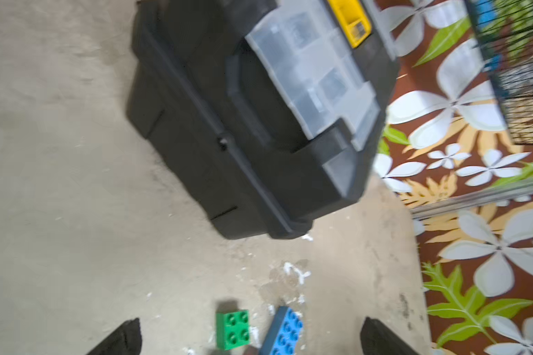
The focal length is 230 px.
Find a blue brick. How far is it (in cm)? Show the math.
Location: (278, 347)
Endpoints: (267, 333), (295, 345)
Size in pixels = sqrt((295 - 267)**2 + (345 - 333)**2) = 30 px
Actual size ~ 3.8 cm
Depth = focal length * actual size / size in pixels = 230 * 3.8 / 30 = 29.1 cm
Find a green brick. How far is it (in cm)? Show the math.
Location: (232, 323)
Endpoints: (216, 330), (248, 329)
Size in pixels = sqrt((248 - 216)**2 + (330 - 329)**2) = 32 px
Actual size ~ 3.5 cm
Depth = focal length * actual size / size in pixels = 230 * 3.5 / 32 = 25.2 cm
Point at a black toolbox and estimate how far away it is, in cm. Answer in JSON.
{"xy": [264, 177], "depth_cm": 18.5}
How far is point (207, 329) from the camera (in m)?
0.24
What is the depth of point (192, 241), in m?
0.26
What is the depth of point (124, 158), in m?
0.23
